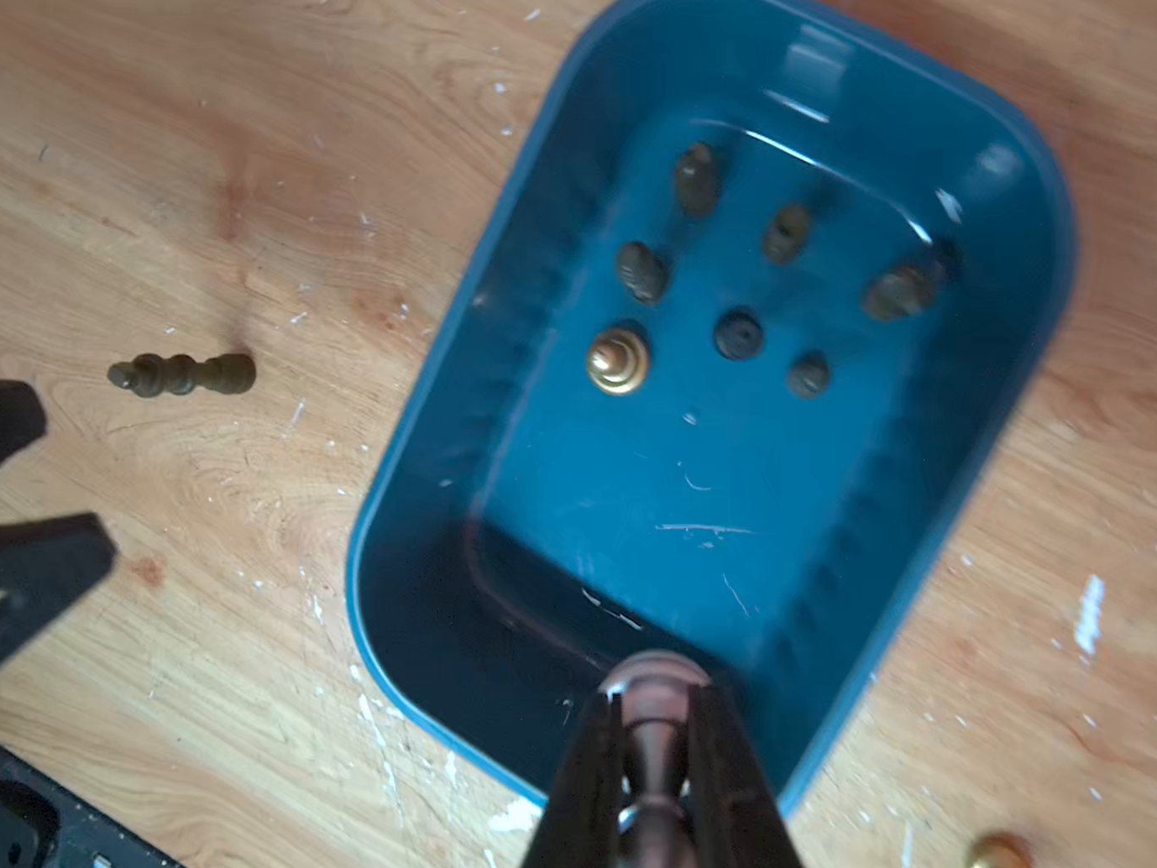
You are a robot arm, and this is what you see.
the tub physical width (inches): 6.7
distance camera to the tub (inches): 9.5
true length of the tub (inches): 9.7
